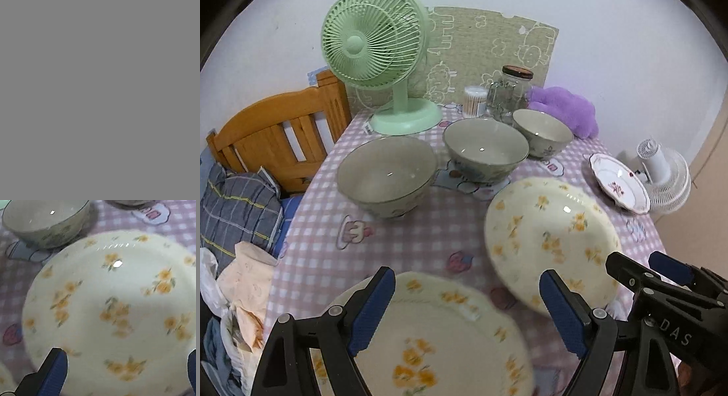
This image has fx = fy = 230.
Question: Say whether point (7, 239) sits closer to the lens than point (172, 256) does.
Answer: no

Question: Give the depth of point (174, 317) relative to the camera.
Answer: 22.7 cm

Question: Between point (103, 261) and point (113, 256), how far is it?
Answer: 1.4 cm

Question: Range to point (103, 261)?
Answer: 27.1 cm

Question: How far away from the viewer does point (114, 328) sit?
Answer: 23.8 cm

